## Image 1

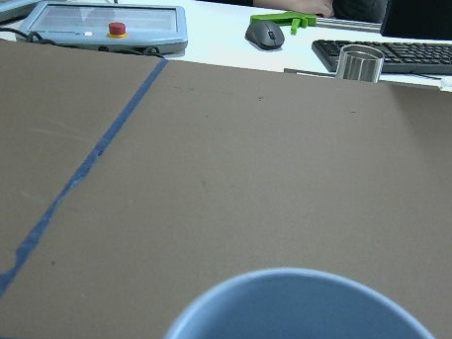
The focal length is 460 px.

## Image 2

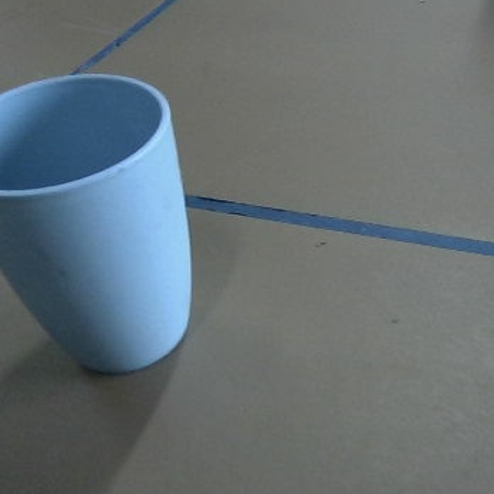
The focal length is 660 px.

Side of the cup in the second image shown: left.
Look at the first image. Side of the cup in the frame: right.
